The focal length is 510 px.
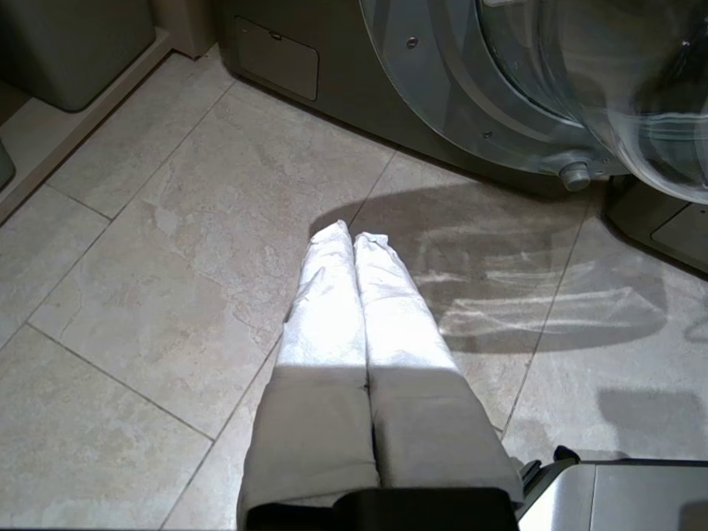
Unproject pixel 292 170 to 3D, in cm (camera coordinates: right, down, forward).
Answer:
(-10.8, -16.4, 86.8)

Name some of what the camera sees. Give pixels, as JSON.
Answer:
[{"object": "open door", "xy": [584, 78]}]

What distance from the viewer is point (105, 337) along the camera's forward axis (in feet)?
2.304

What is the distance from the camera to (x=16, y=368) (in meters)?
0.668

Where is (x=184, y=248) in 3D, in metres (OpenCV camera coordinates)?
(-0.270, -0.026, 0.780)

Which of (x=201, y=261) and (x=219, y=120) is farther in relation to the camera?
(x=219, y=120)

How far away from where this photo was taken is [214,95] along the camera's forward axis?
0.926 meters

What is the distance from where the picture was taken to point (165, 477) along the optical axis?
2.065 feet

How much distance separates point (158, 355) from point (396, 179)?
1.586ft

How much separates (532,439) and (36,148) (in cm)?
88.1

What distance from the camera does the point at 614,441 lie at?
2.346 ft

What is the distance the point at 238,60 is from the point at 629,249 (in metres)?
0.744

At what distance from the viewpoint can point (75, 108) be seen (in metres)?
0.814

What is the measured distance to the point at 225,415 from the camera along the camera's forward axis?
26.49 inches

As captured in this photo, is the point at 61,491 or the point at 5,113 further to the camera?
the point at 5,113

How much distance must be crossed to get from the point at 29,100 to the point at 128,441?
0.613 m

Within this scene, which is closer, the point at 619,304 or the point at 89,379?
the point at 89,379

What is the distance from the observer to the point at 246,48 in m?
0.861
